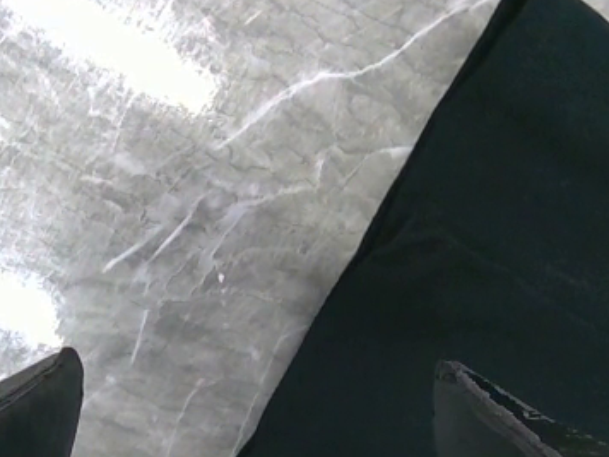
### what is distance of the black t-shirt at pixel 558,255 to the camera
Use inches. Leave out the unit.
10.1

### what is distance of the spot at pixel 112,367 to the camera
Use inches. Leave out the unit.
8.9

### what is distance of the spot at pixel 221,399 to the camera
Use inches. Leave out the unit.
9.3

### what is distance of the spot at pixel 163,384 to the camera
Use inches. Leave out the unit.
9.1

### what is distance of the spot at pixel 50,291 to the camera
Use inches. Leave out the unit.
8.6

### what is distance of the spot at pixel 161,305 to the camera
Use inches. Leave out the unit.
9.0

